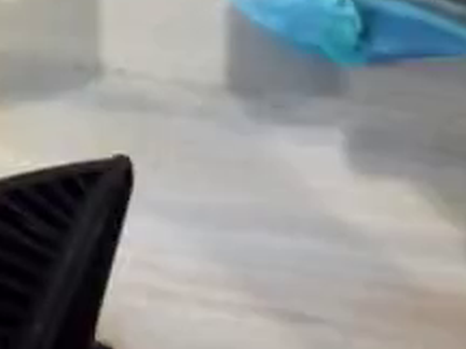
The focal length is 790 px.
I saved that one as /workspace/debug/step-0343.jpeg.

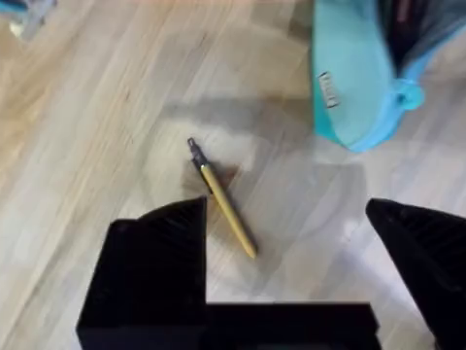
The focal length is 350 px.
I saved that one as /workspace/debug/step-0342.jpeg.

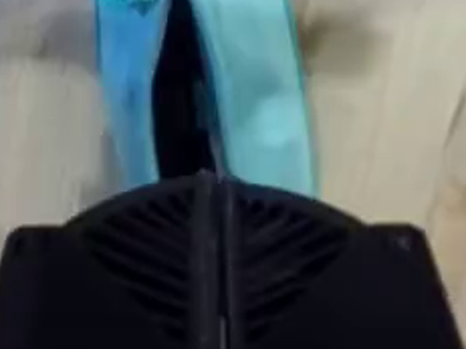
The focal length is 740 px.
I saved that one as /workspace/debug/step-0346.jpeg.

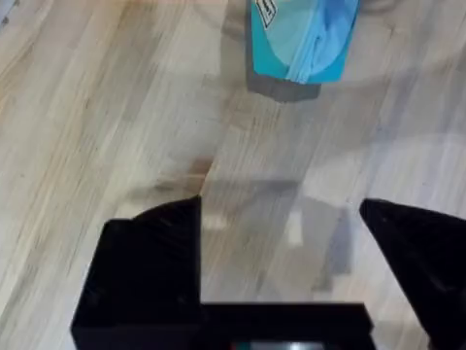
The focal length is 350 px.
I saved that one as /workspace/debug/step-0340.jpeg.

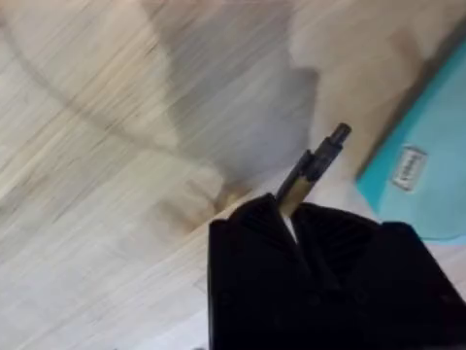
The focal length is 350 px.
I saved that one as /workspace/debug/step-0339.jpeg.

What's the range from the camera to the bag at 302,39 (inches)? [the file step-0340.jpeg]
Roughly 10.8 inches
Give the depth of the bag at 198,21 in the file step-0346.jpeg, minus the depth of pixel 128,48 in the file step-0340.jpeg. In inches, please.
-4.0 inches
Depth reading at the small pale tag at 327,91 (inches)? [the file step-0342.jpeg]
Roughly 13.4 inches
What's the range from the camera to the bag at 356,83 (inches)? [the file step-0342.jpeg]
Roughly 12.1 inches
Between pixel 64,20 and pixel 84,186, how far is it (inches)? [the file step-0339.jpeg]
Roughly 5.2 inches
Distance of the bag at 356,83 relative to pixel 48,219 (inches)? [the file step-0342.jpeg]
Roughly 14.0 inches
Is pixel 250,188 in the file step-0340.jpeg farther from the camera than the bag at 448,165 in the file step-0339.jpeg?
Yes
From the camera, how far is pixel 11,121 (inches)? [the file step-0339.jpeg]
Roughly 10.3 inches
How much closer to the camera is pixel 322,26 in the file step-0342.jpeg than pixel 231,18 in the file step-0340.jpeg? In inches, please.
2.1 inches
